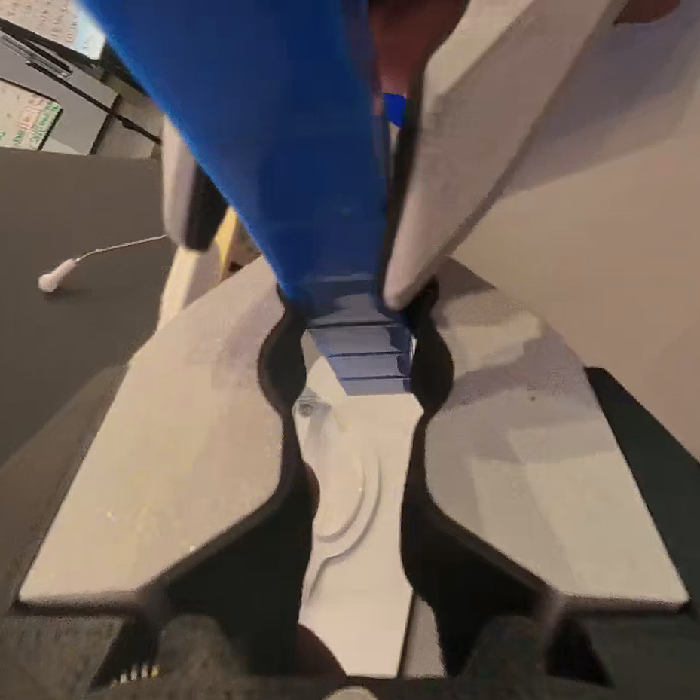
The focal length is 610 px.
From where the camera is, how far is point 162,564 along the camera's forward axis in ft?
0.221

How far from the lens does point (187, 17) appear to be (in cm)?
4.6

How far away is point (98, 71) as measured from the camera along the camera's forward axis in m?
4.579

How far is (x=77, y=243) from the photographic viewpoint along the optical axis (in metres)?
0.366

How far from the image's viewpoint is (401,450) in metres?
0.406

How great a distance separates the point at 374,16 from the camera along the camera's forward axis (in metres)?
0.136

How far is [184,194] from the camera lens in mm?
82

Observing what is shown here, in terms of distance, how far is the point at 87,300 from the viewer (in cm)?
34.6
